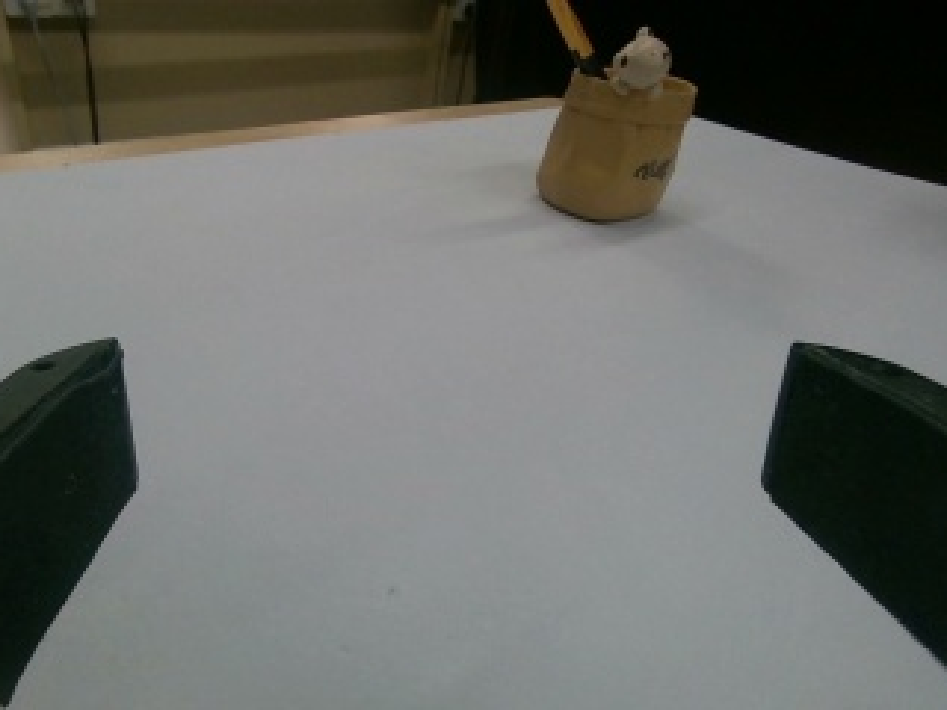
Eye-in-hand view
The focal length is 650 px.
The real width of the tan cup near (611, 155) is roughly 7.2 cm.
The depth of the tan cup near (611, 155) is 37.0 cm.
